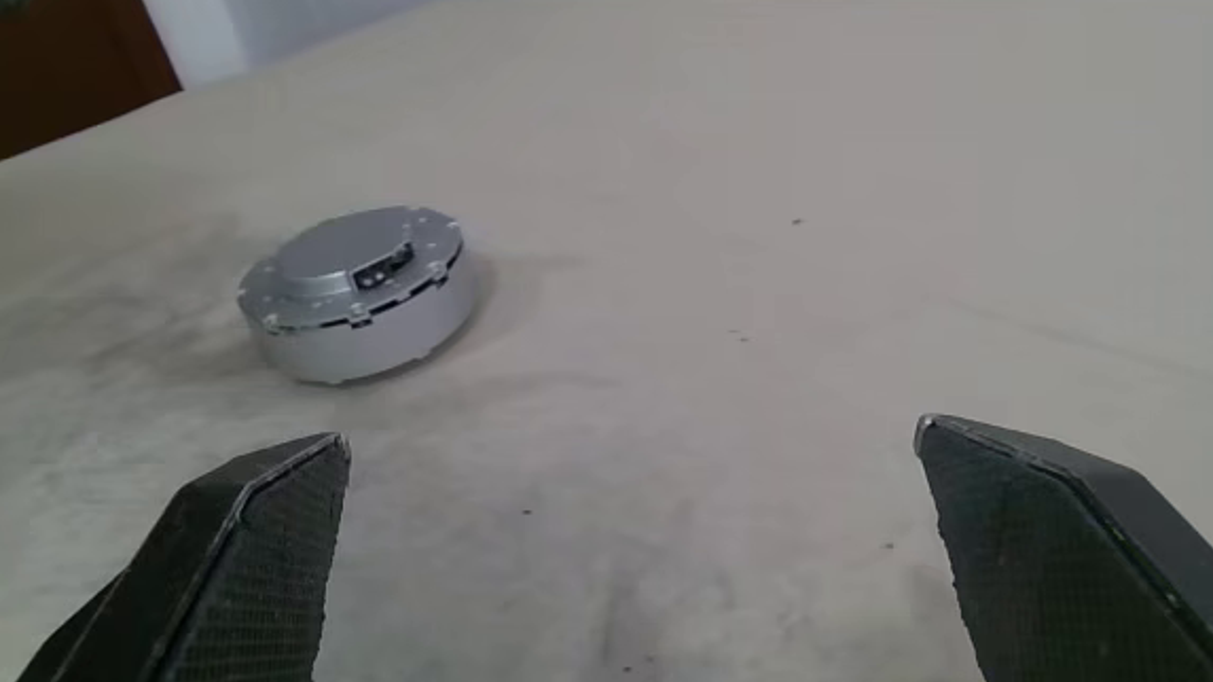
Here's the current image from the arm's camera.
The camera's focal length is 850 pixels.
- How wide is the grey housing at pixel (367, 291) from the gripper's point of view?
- I'd put it at 9.0 cm.
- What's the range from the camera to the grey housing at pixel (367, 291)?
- About 32.5 cm from the camera.
